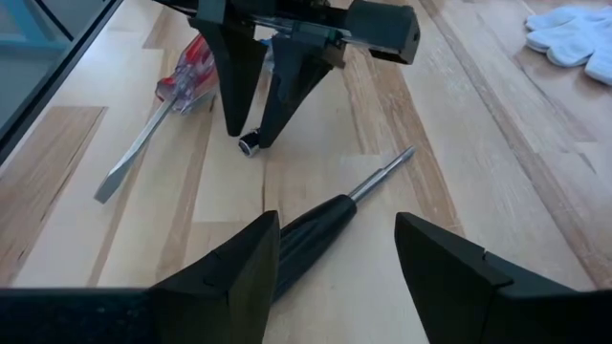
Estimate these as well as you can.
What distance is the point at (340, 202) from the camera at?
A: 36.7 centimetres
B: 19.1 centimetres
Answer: B
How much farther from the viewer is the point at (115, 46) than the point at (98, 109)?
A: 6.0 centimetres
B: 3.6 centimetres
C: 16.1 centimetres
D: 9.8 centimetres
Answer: A
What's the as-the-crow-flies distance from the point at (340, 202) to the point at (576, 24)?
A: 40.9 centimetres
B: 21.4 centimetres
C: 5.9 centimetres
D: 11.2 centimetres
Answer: A
